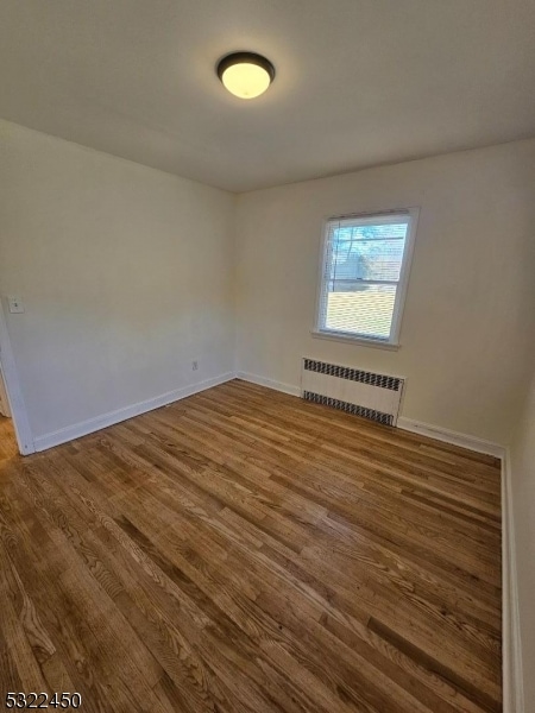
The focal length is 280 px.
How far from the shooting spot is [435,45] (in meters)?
1.27

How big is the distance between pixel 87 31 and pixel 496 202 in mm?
2767

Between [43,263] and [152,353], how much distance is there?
49.7 inches

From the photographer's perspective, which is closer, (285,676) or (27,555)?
(285,676)

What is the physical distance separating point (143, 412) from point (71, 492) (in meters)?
1.21

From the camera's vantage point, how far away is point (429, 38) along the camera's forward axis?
4.05 feet

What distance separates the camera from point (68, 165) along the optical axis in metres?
2.27

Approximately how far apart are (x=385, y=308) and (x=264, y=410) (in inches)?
66.8

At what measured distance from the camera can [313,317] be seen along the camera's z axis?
3367 mm

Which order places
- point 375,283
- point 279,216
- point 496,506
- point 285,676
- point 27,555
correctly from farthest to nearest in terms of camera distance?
point 279,216, point 375,283, point 496,506, point 27,555, point 285,676

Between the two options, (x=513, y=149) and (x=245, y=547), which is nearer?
(x=245, y=547)

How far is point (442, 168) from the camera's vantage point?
237cm

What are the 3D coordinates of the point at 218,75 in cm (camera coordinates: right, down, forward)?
(-26, -147, 149)

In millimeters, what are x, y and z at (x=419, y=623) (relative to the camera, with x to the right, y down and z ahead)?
(678, 1194, 1271)

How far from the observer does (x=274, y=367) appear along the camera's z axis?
152 inches

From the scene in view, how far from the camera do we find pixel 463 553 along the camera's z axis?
5.28 feet

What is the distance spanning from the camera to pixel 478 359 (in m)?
2.46

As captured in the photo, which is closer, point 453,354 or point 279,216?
point 453,354

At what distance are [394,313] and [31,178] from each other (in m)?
3.21

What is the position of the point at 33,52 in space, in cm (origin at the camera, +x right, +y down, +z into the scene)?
(-113, -147, 138)

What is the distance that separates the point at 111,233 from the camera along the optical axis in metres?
2.60

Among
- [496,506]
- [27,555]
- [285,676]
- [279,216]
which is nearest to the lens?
[285,676]

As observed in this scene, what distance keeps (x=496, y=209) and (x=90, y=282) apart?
343cm
